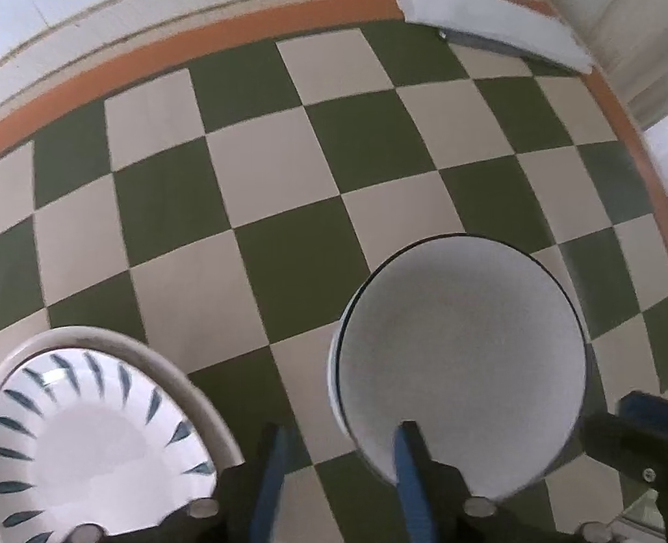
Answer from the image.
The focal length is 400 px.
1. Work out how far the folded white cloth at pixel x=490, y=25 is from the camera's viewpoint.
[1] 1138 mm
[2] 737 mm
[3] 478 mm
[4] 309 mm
[4] 309 mm
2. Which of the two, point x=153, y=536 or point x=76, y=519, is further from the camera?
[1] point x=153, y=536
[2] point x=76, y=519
[2] point x=76, y=519
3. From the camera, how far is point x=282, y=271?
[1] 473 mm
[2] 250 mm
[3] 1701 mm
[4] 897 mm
[2] 250 mm
